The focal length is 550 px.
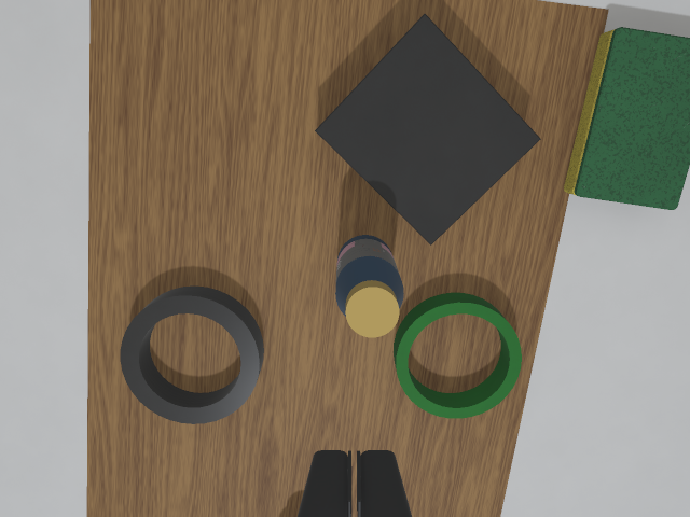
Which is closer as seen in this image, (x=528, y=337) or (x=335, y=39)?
(x=335, y=39)

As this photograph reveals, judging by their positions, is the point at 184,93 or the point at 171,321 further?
the point at 171,321

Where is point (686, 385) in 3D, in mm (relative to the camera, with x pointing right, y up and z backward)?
(274, -102, -446)

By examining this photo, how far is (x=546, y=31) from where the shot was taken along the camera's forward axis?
381 millimetres

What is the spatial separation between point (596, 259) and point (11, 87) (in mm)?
443

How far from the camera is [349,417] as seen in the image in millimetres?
452

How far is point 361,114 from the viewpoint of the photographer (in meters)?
0.354

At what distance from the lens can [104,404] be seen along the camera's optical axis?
0.449 m

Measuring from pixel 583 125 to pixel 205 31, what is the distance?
270 millimetres

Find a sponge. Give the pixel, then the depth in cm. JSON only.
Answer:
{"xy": [634, 122], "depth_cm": 37.1}

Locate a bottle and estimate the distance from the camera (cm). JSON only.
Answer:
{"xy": [369, 285], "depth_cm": 30.8}

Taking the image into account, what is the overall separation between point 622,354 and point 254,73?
353 millimetres

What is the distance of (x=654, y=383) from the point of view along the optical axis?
17.54 inches

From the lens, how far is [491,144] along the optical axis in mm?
359

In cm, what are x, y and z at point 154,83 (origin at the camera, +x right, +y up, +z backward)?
(-13.4, 12.3, -38.9)

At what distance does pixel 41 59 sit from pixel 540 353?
0.427 meters

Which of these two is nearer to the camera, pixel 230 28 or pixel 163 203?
pixel 230 28

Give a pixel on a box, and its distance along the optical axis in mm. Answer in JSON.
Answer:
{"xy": [427, 130], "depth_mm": 357}

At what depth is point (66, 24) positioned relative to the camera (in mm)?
381

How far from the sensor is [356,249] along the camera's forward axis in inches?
14.72
